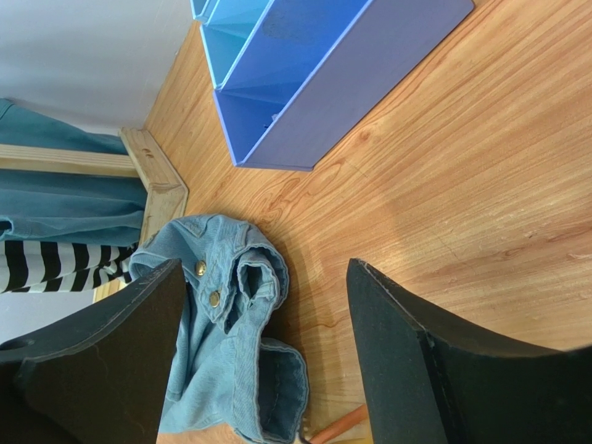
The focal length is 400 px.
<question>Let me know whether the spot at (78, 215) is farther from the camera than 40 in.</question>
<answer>Nope.</answer>
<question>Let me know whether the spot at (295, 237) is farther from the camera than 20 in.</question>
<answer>Nope.</answer>
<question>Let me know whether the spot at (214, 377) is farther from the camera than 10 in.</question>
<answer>Yep.</answer>
